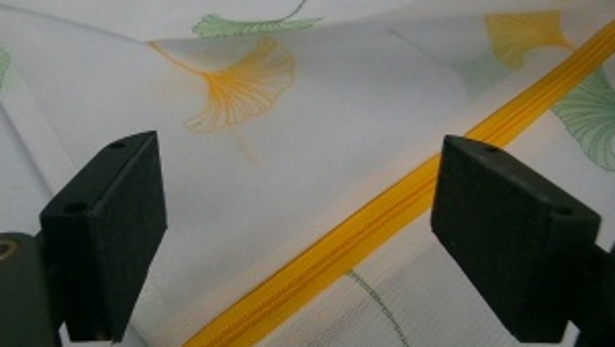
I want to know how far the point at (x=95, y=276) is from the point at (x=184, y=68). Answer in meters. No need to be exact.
I get 0.12 meters.
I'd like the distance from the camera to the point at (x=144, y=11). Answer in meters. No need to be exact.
0.18 meters or so.
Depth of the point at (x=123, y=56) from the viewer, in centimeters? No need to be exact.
17 centimeters from the camera.
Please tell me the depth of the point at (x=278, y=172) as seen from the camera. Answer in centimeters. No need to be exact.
Roughly 15 centimeters.
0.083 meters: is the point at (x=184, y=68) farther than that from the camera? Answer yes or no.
yes
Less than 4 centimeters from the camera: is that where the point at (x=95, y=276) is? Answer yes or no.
no
